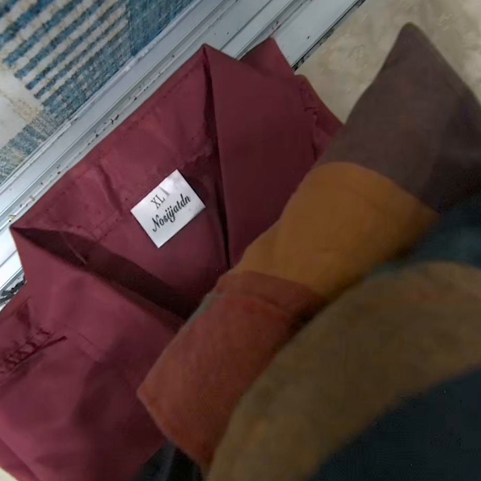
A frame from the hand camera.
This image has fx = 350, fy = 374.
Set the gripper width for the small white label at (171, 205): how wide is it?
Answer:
3.1 cm.
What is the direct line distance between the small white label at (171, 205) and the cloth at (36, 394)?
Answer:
11.7 cm.
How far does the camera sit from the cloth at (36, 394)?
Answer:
18.4 cm.
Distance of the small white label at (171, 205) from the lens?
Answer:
17.8 cm.
